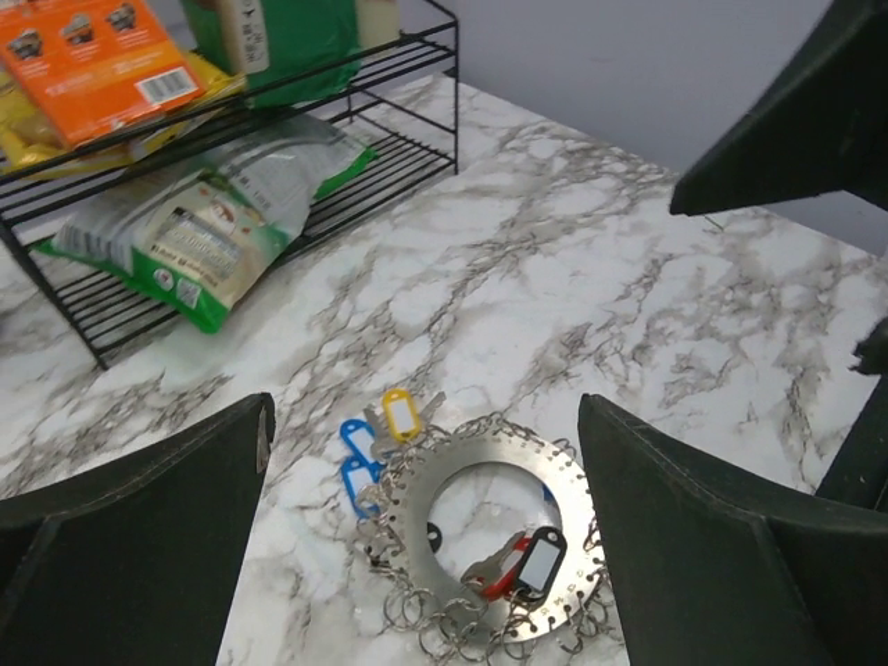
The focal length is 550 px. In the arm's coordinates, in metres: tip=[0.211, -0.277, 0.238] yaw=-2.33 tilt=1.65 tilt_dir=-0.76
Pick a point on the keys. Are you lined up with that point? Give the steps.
Keys: at (379, 444)
Where the gripper would land, going straight down: (422, 642)
Gap right in the picture ≈ -0.035 m
Gap up in the picture ≈ 0.130 m
Picture right, in the arm's axes = (cos(yaw), sin(yaw)) = (cos(-2.33), sin(-2.33)) = (-0.688, -0.725)
Picture up, in the arm's axes = (-sin(yaw), cos(yaw)) = (0.725, -0.688)
Move = gap right × picture right + gap up × picture up = -0.035 × (-0.688, -0.725) + 0.130 × (0.725, -0.688) = (0.118, -0.064) m
Goal = tip + move = (0.211, -0.277) + (0.118, -0.064) = (0.329, -0.341) m
Distance to move = √(0.118² + (-0.064)²) = 0.134 m
Lined up (within 0.02 m)? 0.134 ≥ 0.02, so no
